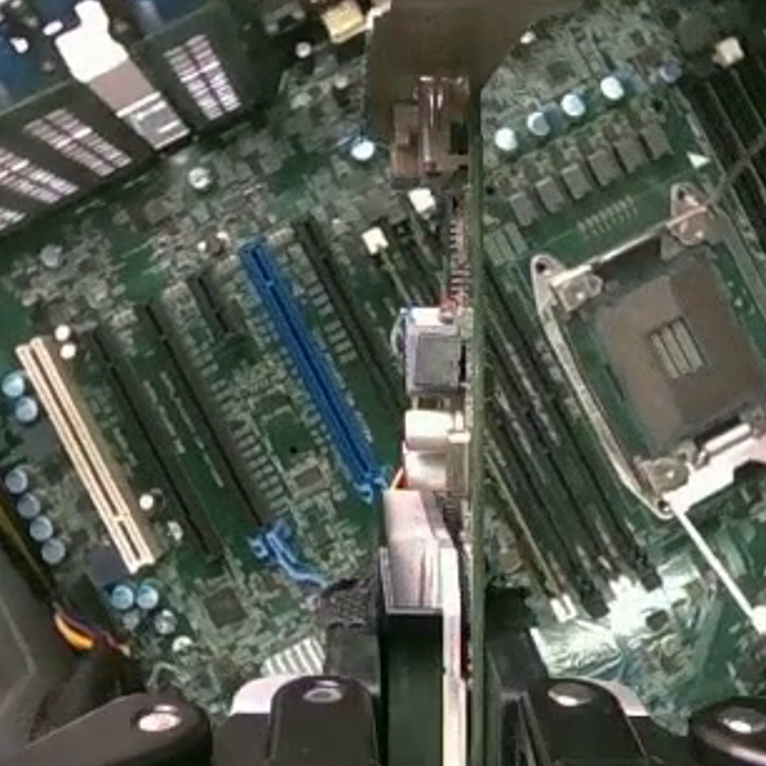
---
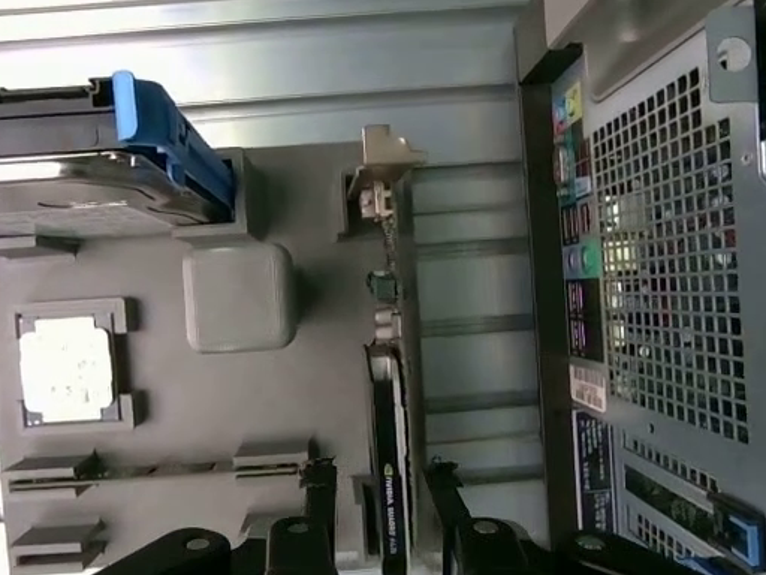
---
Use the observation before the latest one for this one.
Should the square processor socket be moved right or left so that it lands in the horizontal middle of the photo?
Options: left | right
left
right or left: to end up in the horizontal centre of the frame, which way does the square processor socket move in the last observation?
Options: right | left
right
